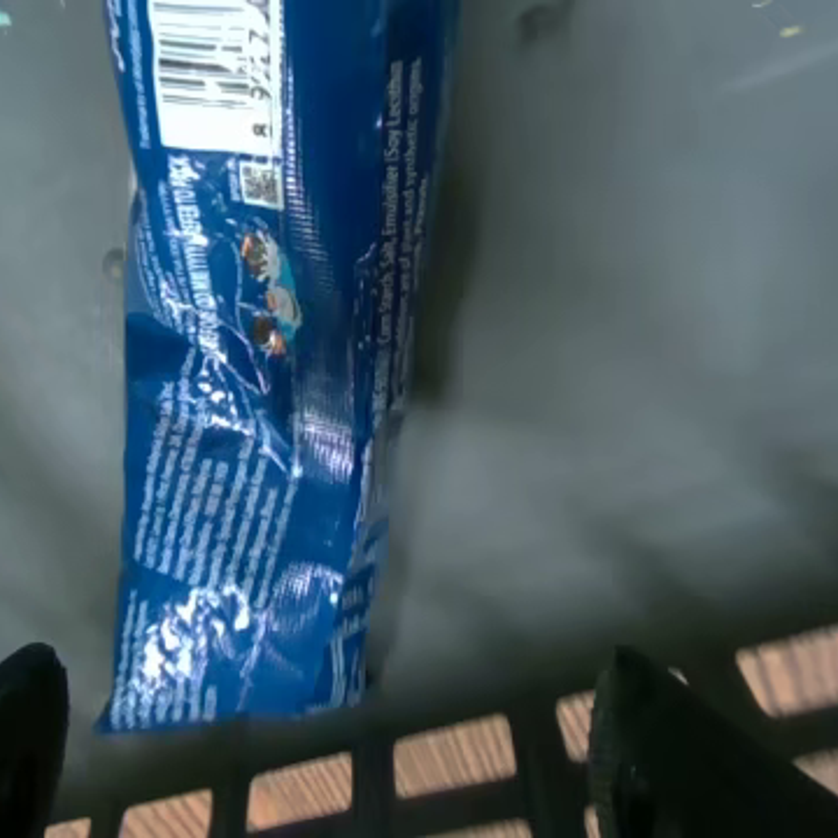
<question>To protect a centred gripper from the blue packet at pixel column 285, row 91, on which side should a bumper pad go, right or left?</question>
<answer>left</answer>
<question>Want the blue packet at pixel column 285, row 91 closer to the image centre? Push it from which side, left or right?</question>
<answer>left</answer>
